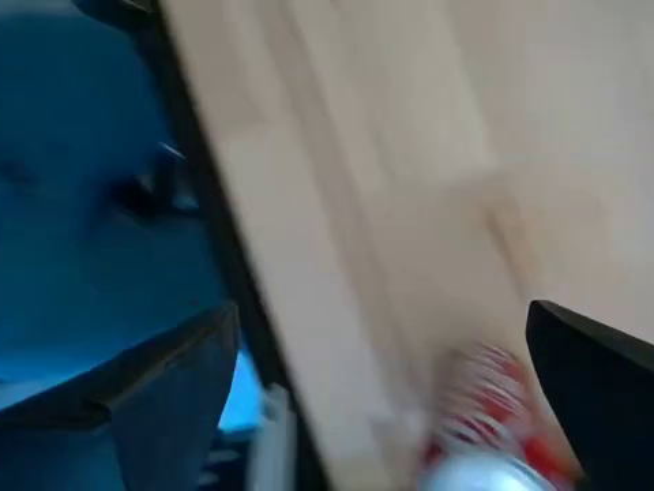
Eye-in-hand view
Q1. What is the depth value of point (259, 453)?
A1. 31.6 cm

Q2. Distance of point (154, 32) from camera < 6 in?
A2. no

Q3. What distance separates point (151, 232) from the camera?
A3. 36.8 cm

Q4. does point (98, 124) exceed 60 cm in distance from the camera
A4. no

